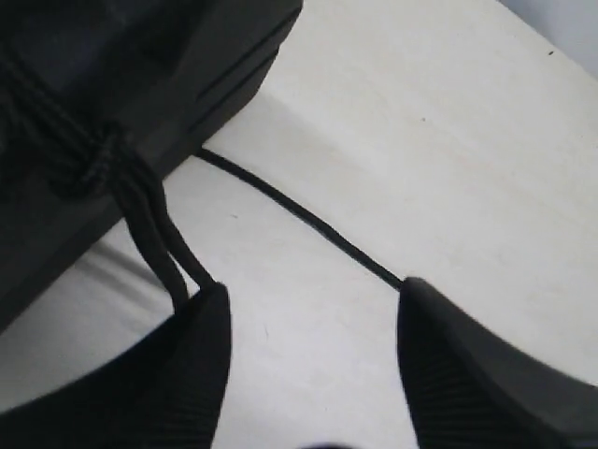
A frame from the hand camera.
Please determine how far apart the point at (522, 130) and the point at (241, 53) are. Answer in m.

~0.316 metres.

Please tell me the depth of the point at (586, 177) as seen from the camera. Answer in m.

~0.440 metres.

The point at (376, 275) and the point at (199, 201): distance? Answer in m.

~0.137 metres.

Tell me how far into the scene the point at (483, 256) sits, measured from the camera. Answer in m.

~0.374 metres.

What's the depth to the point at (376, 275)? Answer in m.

~0.335 metres.

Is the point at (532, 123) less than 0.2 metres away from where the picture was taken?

No.

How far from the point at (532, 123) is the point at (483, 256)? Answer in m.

~0.148 metres.

